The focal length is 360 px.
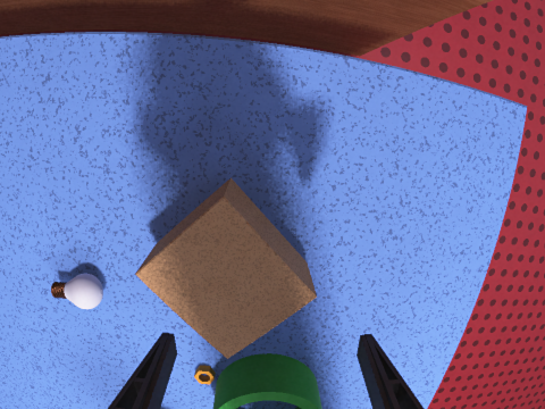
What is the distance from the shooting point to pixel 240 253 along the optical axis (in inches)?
8.28

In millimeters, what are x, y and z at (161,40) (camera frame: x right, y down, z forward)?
(-76, -114, 224)

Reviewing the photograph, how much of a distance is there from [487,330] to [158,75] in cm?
132.4

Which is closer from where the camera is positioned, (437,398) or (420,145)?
(420,145)

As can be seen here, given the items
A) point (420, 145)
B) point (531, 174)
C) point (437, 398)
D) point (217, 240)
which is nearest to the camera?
point (217, 240)

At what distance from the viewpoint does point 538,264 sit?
1.025 metres

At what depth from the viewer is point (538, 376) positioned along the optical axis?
3.914 ft

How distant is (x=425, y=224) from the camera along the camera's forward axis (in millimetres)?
267

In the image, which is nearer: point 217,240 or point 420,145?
point 217,240

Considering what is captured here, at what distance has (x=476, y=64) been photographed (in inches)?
33.21

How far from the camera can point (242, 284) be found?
8.50 inches

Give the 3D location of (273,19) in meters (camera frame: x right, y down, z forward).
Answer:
(0.002, -0.340, 0.606)

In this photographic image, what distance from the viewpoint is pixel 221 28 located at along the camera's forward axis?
73.7 centimetres

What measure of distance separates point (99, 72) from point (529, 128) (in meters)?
1.140

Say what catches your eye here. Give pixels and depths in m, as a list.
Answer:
- bulb [80,291]: 0.244 m
- box [228,272]: 0.213 m
- nut [202,377]: 0.296 m

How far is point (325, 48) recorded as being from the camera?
0.815 meters

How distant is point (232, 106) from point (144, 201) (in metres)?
0.094
